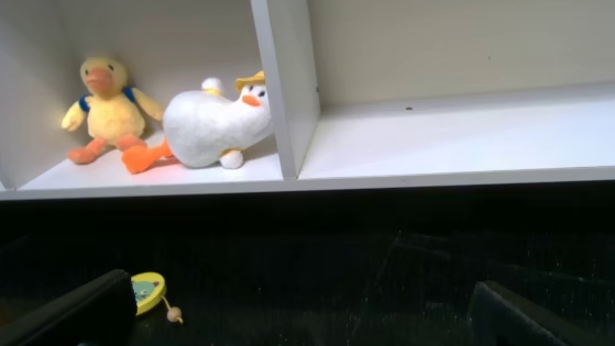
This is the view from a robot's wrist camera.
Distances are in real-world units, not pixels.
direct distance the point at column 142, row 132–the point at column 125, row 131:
0.02 m
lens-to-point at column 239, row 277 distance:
0.35 m
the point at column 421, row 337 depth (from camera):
0.27 m
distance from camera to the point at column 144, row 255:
0.40 m
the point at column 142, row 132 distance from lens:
0.46 m
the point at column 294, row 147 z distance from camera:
0.31 m
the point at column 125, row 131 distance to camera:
0.44 m
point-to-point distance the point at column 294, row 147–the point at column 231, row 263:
0.14 m
